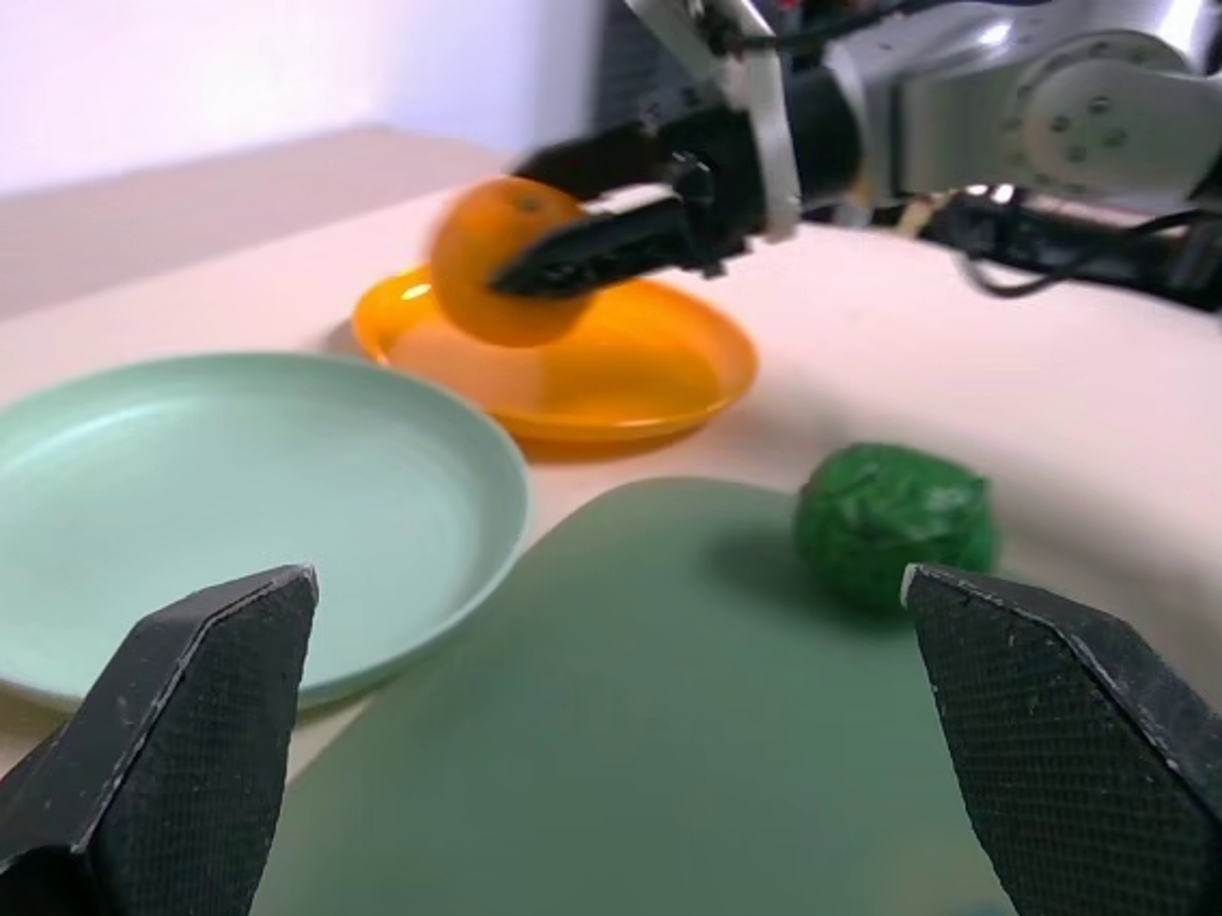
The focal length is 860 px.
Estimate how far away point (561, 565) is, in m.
0.295
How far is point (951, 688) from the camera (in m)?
0.093
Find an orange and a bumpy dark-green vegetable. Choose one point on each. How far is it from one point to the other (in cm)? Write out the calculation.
Orange: pixel (507, 214), depth ≈ 32.1 cm
Bumpy dark-green vegetable: pixel (882, 507), depth ≈ 26.5 cm
Difference across the image ≈ 16.3 cm
Depth difference = 32.1 - 26.5 = 5.6 cm
Straight-line distance = √(difference across the image² + depth difference²) = √(16.3² + 5.6²) = 17.2 cm
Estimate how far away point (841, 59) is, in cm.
30.2
